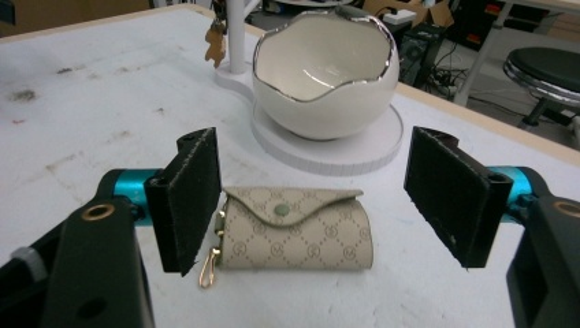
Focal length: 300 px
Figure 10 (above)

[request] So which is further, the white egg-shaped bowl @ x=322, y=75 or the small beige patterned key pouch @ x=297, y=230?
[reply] the white egg-shaped bowl
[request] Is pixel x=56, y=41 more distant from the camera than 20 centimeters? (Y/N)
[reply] Y
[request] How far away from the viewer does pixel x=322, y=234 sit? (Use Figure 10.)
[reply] 19.9 centimeters
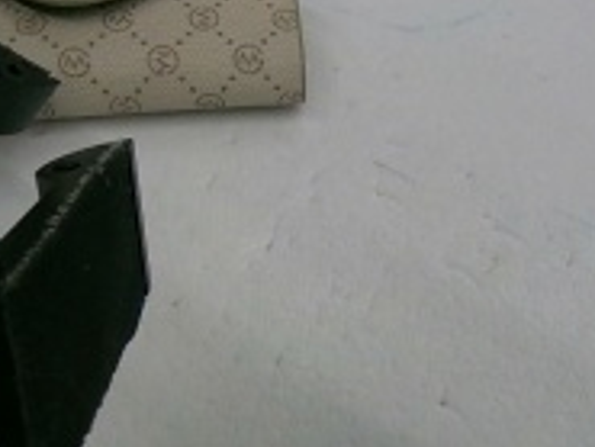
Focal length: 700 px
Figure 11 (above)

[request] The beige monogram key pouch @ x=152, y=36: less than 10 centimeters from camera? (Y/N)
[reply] N
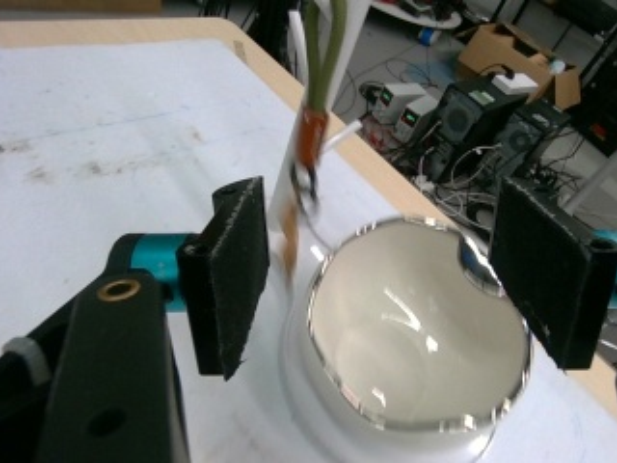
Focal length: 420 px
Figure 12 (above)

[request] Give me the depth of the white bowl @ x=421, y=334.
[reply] 29.1 centimeters
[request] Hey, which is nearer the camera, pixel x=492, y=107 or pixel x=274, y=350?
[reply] pixel x=274, y=350
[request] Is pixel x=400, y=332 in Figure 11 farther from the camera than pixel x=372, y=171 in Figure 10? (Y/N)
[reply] N
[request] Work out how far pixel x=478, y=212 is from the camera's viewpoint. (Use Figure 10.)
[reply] 7.7 centimeters
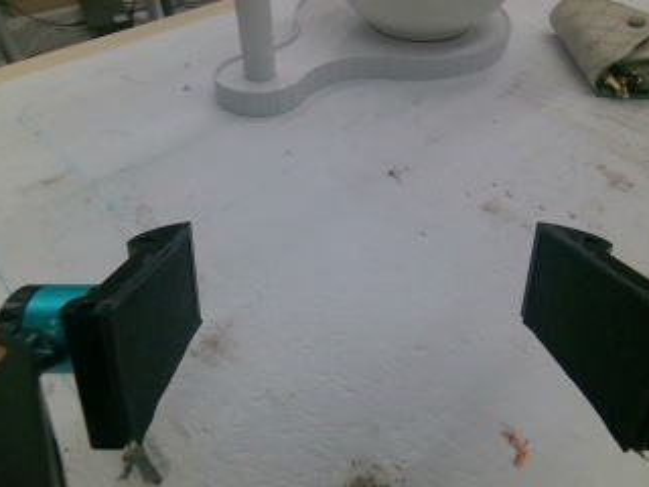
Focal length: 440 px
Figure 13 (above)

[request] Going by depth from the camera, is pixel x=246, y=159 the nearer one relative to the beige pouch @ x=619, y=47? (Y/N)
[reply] Y
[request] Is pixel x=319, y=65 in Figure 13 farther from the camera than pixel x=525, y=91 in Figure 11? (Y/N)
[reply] Y
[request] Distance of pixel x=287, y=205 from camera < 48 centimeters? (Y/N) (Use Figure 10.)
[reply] Y
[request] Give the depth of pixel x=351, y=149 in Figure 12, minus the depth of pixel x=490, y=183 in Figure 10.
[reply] 40.6 centimeters
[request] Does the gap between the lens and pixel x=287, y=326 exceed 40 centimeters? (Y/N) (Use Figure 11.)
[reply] N
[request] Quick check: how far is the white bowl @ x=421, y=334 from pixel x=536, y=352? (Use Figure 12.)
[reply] 13.7 centimeters
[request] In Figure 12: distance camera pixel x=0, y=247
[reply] 29.2 centimeters
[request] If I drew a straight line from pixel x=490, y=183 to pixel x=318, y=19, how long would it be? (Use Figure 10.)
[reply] 27.2 centimeters
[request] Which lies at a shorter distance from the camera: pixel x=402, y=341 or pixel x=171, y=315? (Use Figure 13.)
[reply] pixel x=171, y=315
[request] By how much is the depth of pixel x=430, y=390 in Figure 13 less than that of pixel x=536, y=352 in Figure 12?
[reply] 19.8 centimeters
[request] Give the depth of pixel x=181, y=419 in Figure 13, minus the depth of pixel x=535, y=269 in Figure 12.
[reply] 5.7 centimeters
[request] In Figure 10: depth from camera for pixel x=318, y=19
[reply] 30.0 centimeters
